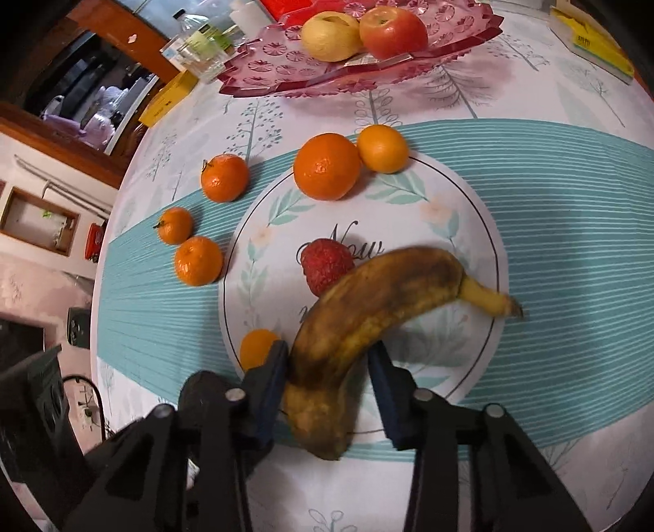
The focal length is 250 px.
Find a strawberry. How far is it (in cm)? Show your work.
Pixel: (325, 259)
Edges: (305, 277), (344, 245)
Span in the image = √((344 − 305)² + (277 − 245)²) = 50 px
Physical span ≈ 2.7 cm
Depth = focal length × physical span ÷ span in the image = 250 × 2.7 ÷ 50 = 13.5 cm
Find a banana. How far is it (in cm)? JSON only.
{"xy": [398, 285], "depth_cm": 10.6}
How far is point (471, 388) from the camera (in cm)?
11.2
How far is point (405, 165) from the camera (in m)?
0.152
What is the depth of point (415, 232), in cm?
14.2
